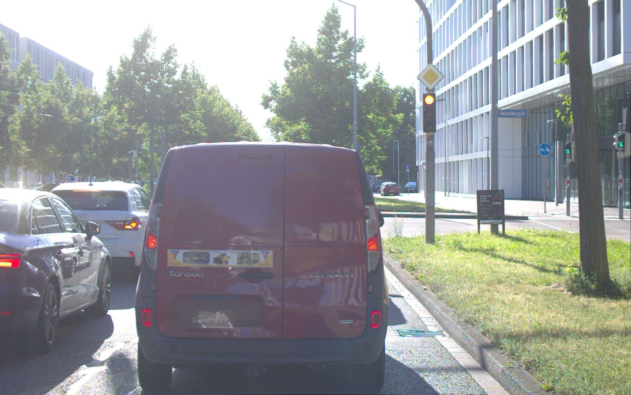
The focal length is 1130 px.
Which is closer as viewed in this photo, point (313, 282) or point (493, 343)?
point (313, 282)

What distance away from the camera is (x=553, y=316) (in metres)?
11.4

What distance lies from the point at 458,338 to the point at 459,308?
129 cm

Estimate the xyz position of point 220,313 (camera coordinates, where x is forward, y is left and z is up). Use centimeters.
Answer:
(760, 63, -80)

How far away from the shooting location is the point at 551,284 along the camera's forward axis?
598 inches

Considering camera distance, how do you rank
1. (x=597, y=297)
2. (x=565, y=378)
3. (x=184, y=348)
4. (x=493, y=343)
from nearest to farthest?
(x=184, y=348)
(x=565, y=378)
(x=493, y=343)
(x=597, y=297)

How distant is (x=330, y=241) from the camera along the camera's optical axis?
7506mm

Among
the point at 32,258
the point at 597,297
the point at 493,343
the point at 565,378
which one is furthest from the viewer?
the point at 597,297

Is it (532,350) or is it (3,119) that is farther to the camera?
(3,119)

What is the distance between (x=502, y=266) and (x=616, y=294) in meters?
4.52

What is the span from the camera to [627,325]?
10.9 meters

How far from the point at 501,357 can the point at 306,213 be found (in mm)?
2608

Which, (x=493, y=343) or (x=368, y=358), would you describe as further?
(x=493, y=343)

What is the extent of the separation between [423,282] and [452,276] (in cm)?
57

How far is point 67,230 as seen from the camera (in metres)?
10.7

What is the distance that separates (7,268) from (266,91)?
60.4 meters

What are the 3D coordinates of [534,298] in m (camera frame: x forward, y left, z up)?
(12.87, -2.53, -1.18)

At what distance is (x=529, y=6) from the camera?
72873 mm

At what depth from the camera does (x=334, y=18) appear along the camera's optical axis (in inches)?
2695

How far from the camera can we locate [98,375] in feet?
28.6

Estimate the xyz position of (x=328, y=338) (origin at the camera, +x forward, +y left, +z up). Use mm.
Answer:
(7495, -97, -957)

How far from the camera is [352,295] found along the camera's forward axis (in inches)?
295

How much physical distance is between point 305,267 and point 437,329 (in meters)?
4.75
